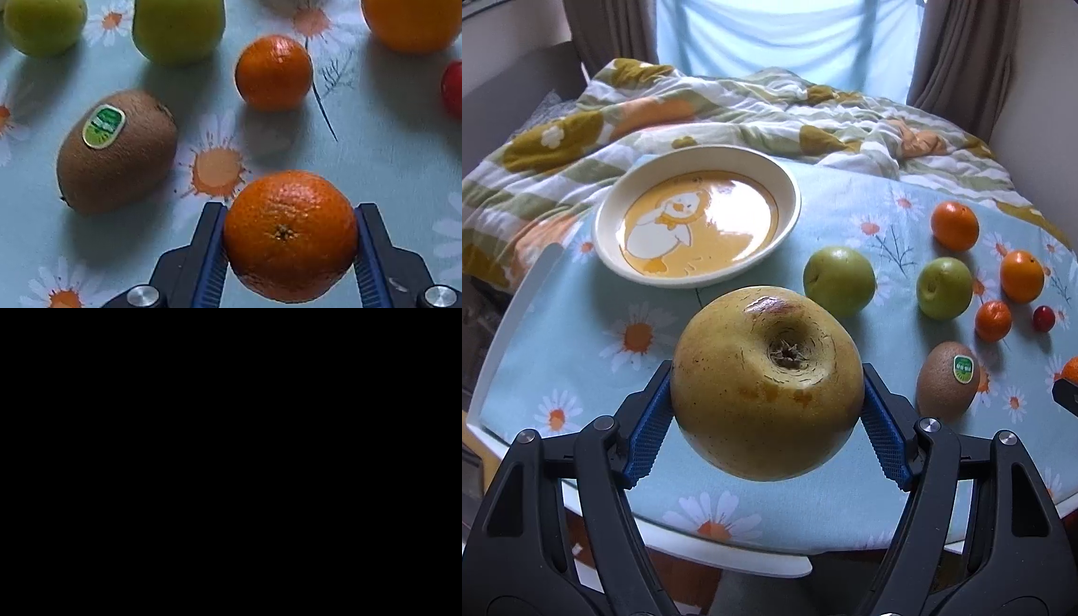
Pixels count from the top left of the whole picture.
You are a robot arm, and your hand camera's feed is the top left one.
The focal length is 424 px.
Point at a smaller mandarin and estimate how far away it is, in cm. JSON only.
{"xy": [273, 73], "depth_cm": 19.1}
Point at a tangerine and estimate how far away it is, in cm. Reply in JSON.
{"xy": [290, 236], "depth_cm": 9.0}
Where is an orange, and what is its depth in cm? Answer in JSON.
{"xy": [414, 0], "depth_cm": 19.3}
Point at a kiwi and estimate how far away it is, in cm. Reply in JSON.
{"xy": [118, 151], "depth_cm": 16.9}
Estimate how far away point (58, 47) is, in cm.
22.9
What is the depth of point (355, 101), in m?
0.214
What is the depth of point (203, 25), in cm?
20.5
